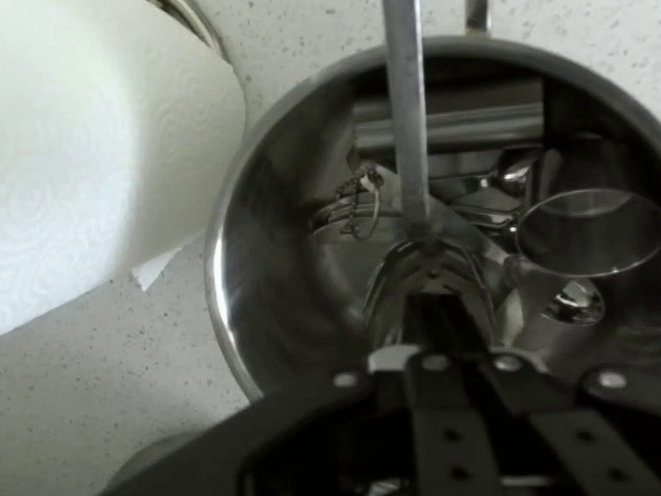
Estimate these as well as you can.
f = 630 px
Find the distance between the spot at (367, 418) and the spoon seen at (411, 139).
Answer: 0.104 m.
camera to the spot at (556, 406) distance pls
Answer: 0.108 m.
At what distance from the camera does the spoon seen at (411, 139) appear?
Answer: 0.197 m.
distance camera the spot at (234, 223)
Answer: 0.239 m.
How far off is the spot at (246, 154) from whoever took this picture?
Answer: 0.215 m.
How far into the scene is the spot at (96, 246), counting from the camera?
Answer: 0.235 m.
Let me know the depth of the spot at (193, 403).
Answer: 0.390 m.
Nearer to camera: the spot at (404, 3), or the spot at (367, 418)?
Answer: The spot at (367, 418).
